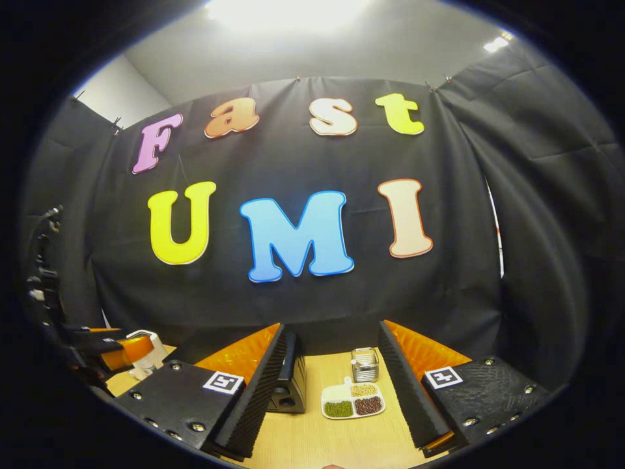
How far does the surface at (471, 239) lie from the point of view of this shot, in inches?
25.0 in.
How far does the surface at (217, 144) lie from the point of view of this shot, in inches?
27.6 in.
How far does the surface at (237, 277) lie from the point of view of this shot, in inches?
27.1 in.
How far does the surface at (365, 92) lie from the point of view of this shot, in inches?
29.3 in.
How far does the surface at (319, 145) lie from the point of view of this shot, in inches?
27.9 in.
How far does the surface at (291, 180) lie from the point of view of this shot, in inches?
27.5 in.
